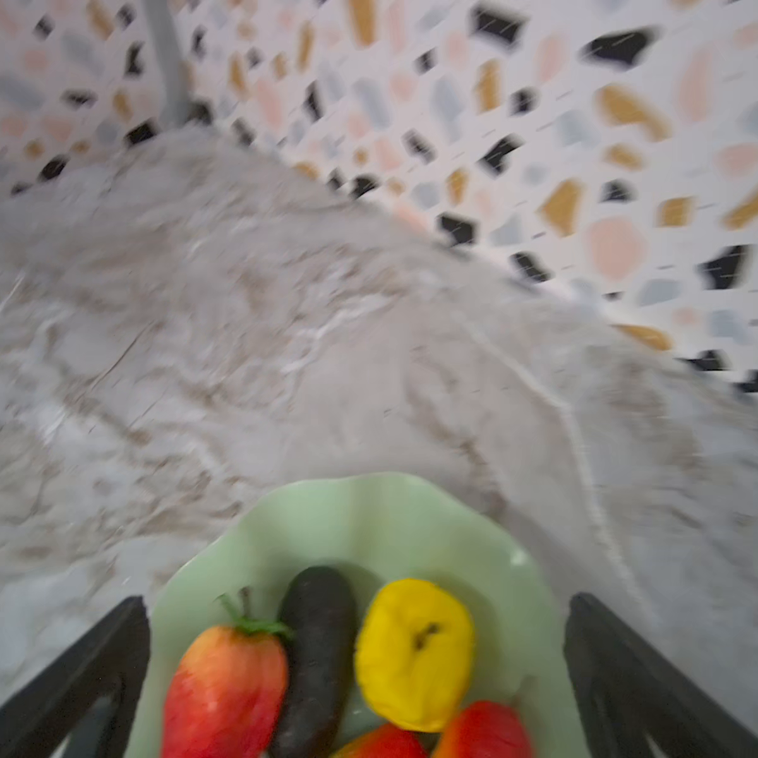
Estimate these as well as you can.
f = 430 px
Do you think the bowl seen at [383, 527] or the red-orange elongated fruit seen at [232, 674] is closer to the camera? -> red-orange elongated fruit
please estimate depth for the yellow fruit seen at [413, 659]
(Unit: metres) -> 0.208
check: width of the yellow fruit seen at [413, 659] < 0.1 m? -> yep
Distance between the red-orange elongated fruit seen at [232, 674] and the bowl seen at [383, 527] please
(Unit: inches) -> 4.5
